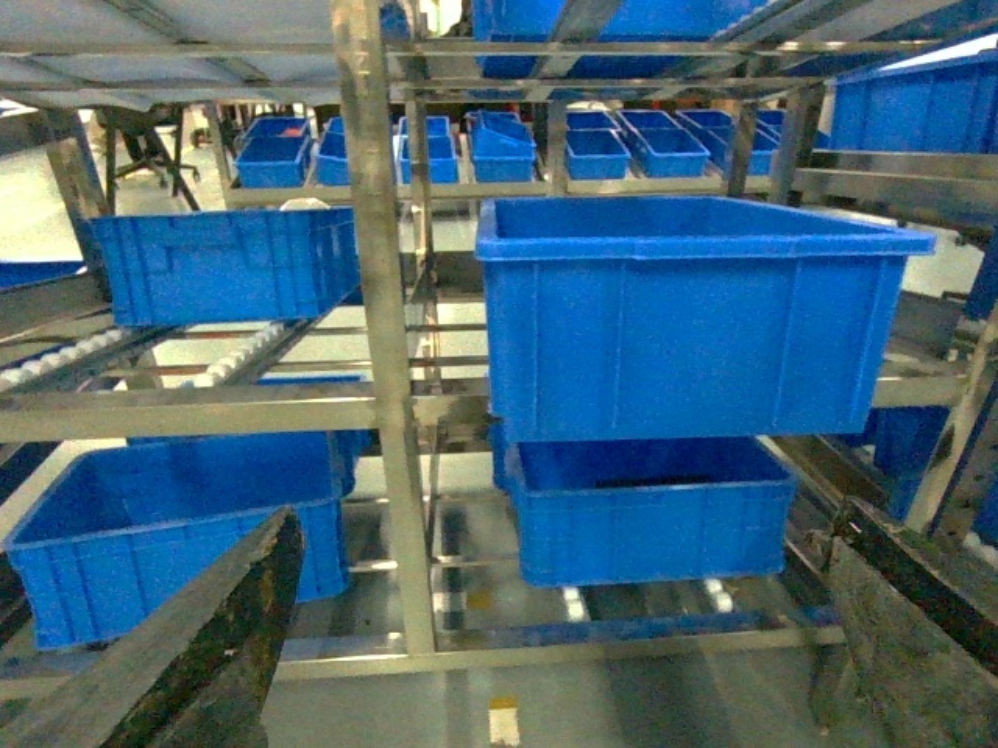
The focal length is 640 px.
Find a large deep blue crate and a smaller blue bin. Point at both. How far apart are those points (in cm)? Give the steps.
Large deep blue crate: at (226, 265), depth: about 91.5 cm
Smaller blue bin: at (615, 513), depth: about 94.0 cm
Difference in the image plane: about 67.5 cm
Depth difference = 94.0 - 91.5 = 2.5 cm
Distance = sqrt(difference in the image plane^2 + depth difference^2) = sqrt(67.5^2 + 2.5^2) = 67.5 cm
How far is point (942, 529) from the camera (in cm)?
86.6
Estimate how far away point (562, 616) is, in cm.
123.9
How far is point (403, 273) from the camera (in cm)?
61.3
